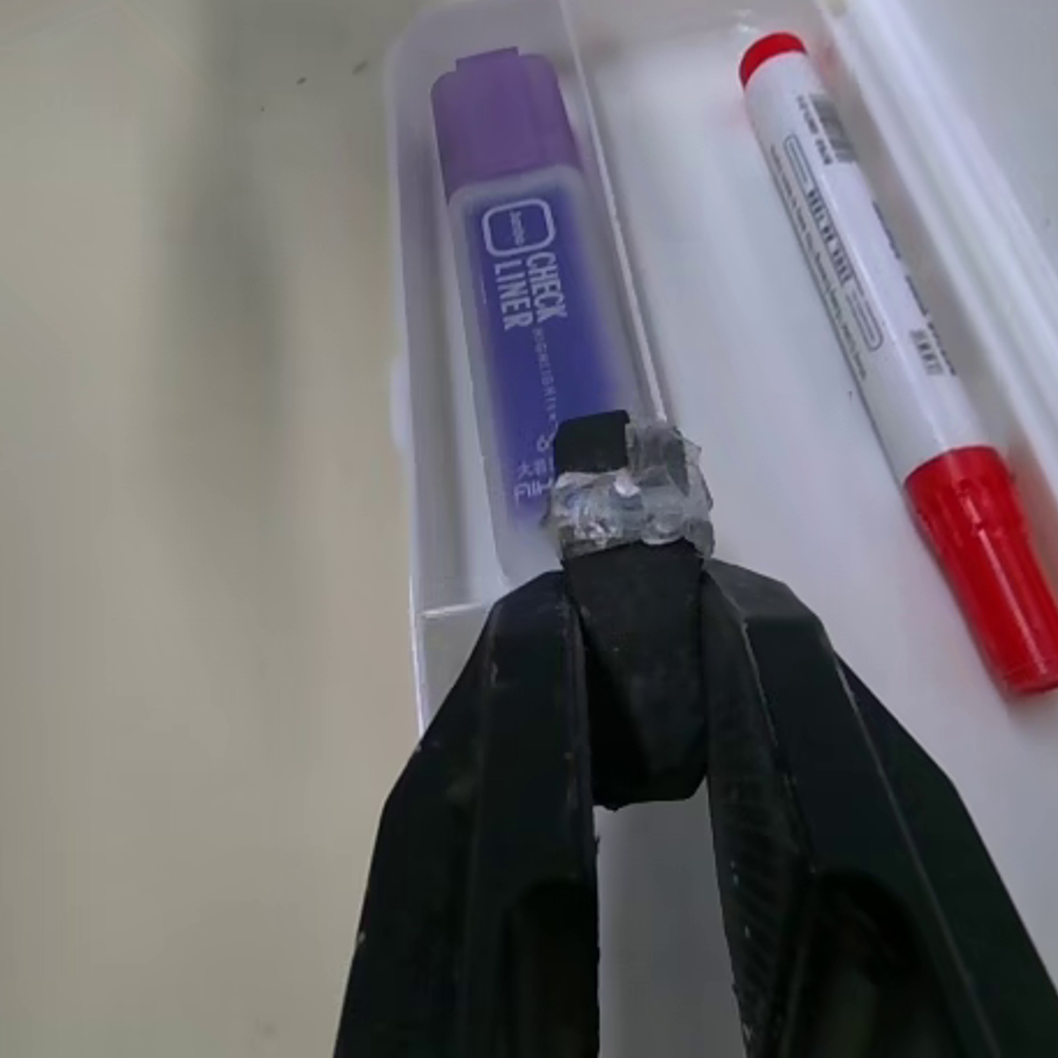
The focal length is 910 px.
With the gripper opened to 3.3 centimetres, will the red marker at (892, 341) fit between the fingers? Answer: yes
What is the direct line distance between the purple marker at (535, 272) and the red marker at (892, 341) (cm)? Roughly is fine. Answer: around 6 centimetres
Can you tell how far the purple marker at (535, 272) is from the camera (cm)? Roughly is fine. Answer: around 15 centimetres
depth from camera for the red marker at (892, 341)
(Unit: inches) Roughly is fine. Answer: around 6 inches
